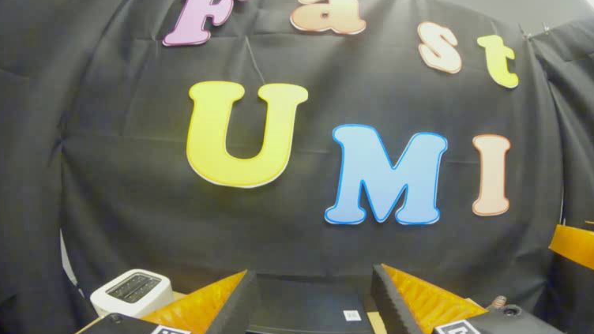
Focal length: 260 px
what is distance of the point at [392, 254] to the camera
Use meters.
0.723 meters from the camera.
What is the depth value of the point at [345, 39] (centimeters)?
It's about 71.3 centimeters away.
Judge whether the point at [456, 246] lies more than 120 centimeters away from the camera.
Nope
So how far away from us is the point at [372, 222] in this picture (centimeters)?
72.1 centimeters.
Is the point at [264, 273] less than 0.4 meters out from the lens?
Nope
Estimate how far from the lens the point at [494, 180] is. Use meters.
Estimated at 0.715 meters.
